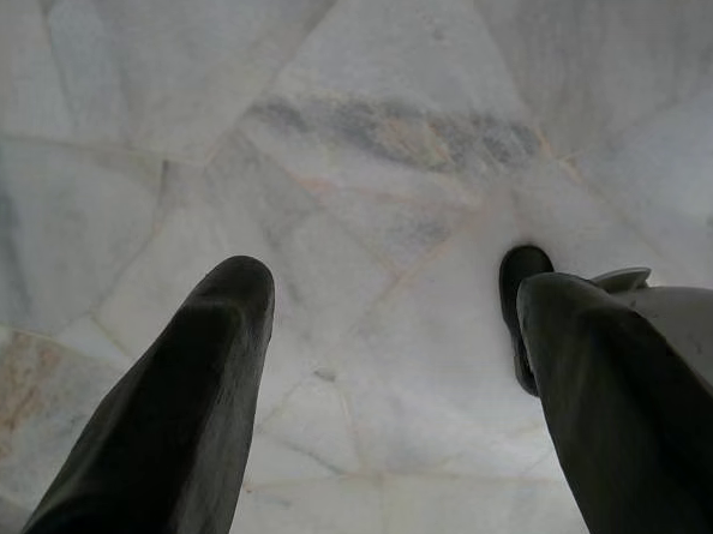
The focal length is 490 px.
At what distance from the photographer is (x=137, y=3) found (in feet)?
2.22

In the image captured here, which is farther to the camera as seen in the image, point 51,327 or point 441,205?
point 51,327

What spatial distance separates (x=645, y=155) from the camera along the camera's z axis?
58.7 centimetres

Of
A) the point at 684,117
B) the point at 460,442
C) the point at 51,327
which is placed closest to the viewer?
the point at 684,117

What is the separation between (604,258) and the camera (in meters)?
0.61

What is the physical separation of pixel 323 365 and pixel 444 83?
41.3cm

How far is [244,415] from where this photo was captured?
3.15 inches

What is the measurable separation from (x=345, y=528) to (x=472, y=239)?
466 mm

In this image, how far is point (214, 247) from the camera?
27.70 inches

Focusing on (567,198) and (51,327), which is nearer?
(567,198)

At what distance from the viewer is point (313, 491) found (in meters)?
0.72

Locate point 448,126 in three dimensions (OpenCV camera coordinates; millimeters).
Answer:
(117, -180, 618)

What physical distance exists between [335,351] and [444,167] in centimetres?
29.2

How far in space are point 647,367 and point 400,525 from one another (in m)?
0.74

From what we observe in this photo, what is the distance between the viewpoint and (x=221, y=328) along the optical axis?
7.1 cm

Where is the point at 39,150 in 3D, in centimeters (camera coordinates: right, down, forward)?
(-48.8, -17.9, 74.8)

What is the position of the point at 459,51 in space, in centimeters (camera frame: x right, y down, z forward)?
(12.9, -27.1, 60.3)

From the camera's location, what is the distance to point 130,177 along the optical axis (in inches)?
28.15

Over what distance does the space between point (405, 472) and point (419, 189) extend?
398mm

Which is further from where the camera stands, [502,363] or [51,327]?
[51,327]

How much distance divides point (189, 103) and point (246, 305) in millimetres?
679

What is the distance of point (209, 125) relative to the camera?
0.68 m

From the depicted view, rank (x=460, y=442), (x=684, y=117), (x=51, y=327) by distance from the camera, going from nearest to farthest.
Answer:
(x=684, y=117) < (x=460, y=442) < (x=51, y=327)
